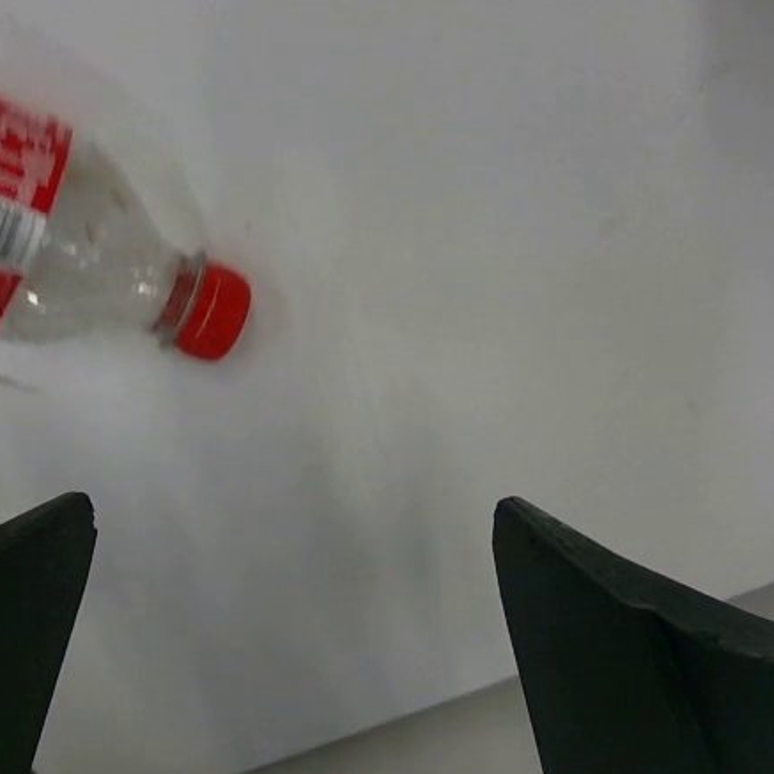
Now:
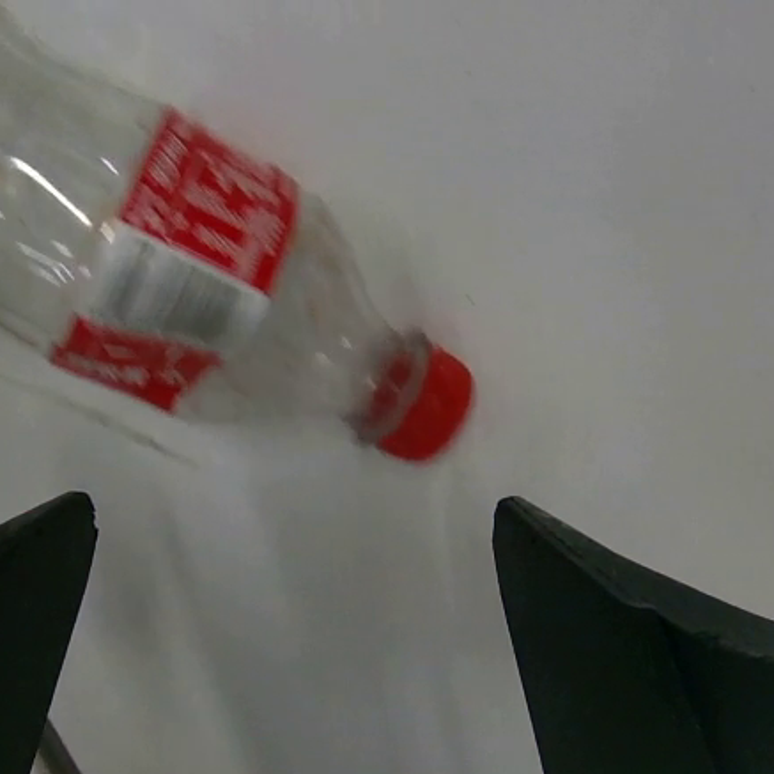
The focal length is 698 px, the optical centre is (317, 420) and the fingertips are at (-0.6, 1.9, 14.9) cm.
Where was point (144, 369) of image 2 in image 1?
out of view
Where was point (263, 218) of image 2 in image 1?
[36, 156]
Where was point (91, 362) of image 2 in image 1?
out of view
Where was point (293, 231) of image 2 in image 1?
[66, 166]
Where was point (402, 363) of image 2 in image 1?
[186, 276]
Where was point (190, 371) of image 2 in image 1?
[0, 291]
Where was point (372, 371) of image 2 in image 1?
[164, 285]
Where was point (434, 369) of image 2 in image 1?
[214, 278]
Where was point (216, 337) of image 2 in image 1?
[14, 258]
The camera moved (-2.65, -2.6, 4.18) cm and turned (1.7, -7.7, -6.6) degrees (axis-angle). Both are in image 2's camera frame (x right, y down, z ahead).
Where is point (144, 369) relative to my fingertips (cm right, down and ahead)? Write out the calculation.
Same point in image 1: out of view, so can't triangulate
Estimated depth ≈ 13.8 cm
Right of the camera = (x - centre x) * depth / focal length = (144 - 317) * 13.8 / 698 = -3.4 cm
Down from the camera = (y - centre y) * depth / focal length = (369 - 420) * 13.8 / 698 = -1.0 cm
From the fingertips = (right, down, depth) - fingertips = (-3.4, -1.0, 13.8) - (-0.6, 1.9, 14.9) = (-2.8, -2.9, -1.1) cm
Between the fingers? no
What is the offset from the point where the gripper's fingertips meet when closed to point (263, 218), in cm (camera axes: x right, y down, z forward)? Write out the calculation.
Same point in image 1: (36, 156)
Lens distortion: small
Without the rotation = (36, 156) rotated by (-1.7, 7.7, 6.6) degrees = (171, 166)
Disparity in x = 171 - 263 = -92 px
Pixels from centre = 171 - 317 = -146 px
Depth = (focal length * move right - pixels from centre * move ahead) / disparity = (698 * (-2.65) - (-146) * 4.18) / (-92) = (-1849.7 - (-610.28)) / (-92) = -1239.42 / (-92) = 13.5 cm
Right of the camera = (x - centre x) * depth / focal length = (263 - 317) * 13.5 / 698 = -1.0 cm
Down from the camera = (y - centre y) * depth / focal length = (218 - 420) * 13.5 / 698 = -3.9 cm
From the fingertips = (right, down, depth) - fingertips = (-1.0, -3.9, 13.5) - (-0.6, 1.9, 14.9) = (-0.4, -5.8, -1.4) cm
Between the fingers? no
